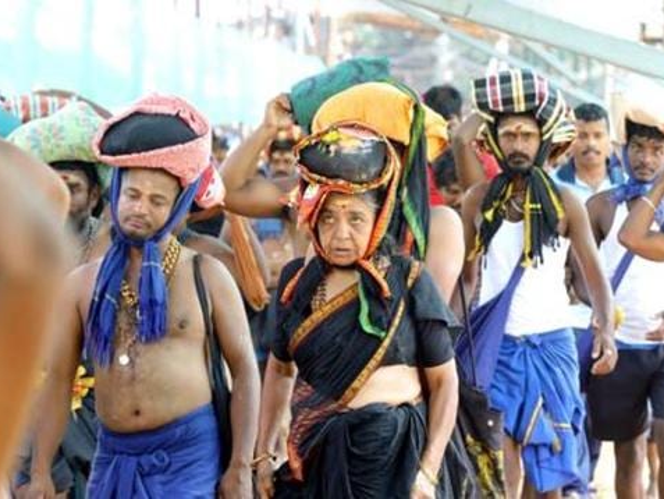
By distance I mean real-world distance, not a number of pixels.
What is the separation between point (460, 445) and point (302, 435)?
890 millimetres

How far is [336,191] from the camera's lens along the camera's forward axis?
9.53m

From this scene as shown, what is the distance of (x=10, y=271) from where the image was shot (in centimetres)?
327

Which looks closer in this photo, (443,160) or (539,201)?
(539,201)

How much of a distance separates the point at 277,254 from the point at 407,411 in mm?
7520

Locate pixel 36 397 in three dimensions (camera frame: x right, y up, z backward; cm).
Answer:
(-94, -47, -966)

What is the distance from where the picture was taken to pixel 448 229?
1058 cm

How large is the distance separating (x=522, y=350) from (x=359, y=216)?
11.8 ft

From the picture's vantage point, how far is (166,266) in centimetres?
946

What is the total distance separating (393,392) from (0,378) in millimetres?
6136

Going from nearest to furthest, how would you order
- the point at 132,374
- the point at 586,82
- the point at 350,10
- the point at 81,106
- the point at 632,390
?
the point at 132,374 → the point at 81,106 → the point at 632,390 → the point at 586,82 → the point at 350,10

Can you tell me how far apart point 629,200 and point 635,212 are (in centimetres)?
169

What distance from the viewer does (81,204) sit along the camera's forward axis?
37.3 ft

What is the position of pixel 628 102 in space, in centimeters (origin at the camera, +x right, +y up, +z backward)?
(155, 77, -1579)

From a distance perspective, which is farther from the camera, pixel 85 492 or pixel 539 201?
pixel 539 201

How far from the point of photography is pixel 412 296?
9616 millimetres

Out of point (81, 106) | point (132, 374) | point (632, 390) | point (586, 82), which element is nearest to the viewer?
point (132, 374)

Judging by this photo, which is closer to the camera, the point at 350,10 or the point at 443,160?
the point at 443,160

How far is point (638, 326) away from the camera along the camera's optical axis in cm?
1520

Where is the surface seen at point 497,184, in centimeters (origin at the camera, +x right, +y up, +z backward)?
(72, 28, -1314)

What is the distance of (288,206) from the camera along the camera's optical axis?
12.0 meters

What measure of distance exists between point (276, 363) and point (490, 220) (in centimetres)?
337

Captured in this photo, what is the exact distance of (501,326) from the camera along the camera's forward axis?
42.7ft
